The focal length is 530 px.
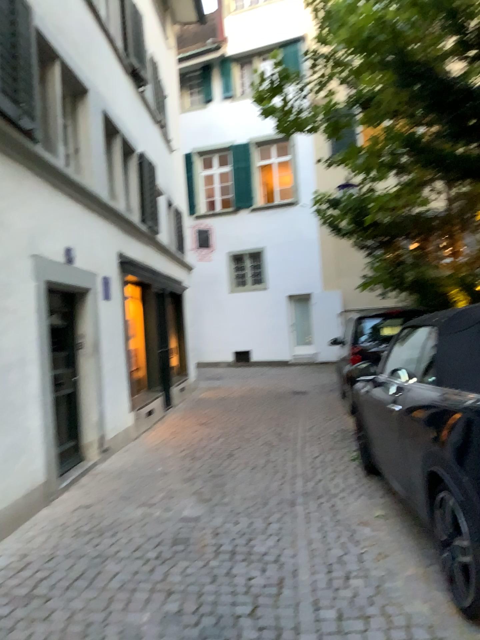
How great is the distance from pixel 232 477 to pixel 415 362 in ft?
7.88

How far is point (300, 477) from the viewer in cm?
481

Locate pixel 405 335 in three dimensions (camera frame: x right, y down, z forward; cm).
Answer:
(114, 15, 367)

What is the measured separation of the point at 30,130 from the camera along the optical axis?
421 cm

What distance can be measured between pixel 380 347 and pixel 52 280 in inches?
117

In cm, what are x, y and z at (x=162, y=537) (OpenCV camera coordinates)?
(-51, 150, 356)

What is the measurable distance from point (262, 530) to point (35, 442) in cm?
195

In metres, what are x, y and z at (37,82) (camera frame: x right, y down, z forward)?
(-1.71, -1.96, 4.52)

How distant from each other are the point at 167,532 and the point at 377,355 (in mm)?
2079

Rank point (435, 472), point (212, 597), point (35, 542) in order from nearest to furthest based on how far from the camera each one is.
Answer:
1. point (435, 472)
2. point (212, 597)
3. point (35, 542)

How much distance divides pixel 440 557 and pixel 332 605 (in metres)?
0.59

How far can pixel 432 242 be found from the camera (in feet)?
12.5

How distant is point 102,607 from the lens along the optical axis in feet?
8.72

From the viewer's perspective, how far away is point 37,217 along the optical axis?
457cm

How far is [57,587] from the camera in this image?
2881mm

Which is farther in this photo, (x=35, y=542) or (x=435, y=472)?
(x=35, y=542)

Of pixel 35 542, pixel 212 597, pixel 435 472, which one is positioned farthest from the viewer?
pixel 35 542

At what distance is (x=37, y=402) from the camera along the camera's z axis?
14.3 feet

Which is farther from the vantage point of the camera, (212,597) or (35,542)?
(35,542)

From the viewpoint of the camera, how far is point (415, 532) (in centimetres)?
337

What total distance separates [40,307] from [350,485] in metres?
3.02

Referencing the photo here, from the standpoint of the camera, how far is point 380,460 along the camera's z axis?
4.05m

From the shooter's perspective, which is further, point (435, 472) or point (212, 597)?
point (212, 597)
